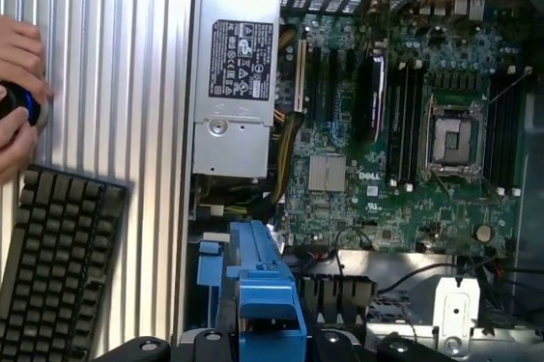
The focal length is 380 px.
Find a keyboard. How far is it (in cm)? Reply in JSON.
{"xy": [52, 277], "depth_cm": 46.3}
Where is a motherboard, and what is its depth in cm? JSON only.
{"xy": [409, 142], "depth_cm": 45.9}
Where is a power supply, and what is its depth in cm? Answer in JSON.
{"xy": [233, 73], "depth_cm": 31.6}
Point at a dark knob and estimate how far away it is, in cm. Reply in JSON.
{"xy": [15, 101], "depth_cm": 43.6}
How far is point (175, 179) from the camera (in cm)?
49.3
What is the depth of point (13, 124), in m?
0.426
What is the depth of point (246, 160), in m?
0.322
